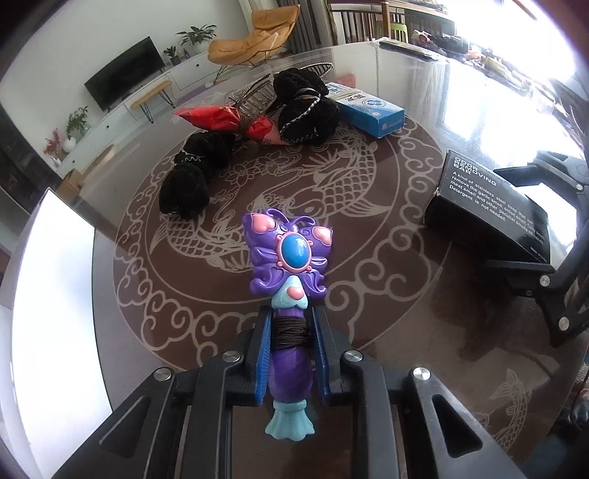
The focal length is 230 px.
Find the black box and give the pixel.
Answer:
(486, 206)

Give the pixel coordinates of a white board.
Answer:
(55,295)

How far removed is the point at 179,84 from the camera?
1720 mm

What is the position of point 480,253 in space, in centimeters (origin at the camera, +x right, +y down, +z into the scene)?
(14.3, -0.2, 12.5)

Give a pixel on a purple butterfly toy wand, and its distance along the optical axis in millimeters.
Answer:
(287,258), 131 millimeters

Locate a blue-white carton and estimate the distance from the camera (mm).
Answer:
(368, 111), 185 mm

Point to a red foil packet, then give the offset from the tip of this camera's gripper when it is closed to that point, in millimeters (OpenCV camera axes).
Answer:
(228, 122), offset (-60, -170, 65)

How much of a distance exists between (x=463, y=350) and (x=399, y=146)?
19.1 centimetres

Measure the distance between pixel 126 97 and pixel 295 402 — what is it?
9.401ft

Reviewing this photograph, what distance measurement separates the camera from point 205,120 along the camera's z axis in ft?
0.615

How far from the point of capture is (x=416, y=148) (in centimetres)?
18.6

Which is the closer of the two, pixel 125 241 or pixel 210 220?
pixel 210 220

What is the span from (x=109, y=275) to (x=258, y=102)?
0.256 meters

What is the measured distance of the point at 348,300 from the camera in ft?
0.460

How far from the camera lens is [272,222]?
136 mm

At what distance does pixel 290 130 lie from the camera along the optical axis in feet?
0.650

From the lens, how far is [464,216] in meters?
0.118

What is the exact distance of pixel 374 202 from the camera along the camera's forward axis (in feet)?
0.549

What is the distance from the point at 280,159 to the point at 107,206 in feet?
0.939

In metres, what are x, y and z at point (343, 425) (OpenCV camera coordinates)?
(0.033, 0.101, 0.106)

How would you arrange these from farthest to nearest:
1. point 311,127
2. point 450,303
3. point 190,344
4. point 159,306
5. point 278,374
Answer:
point 311,127 > point 159,306 > point 190,344 > point 450,303 > point 278,374

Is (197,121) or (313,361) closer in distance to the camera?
(313,361)
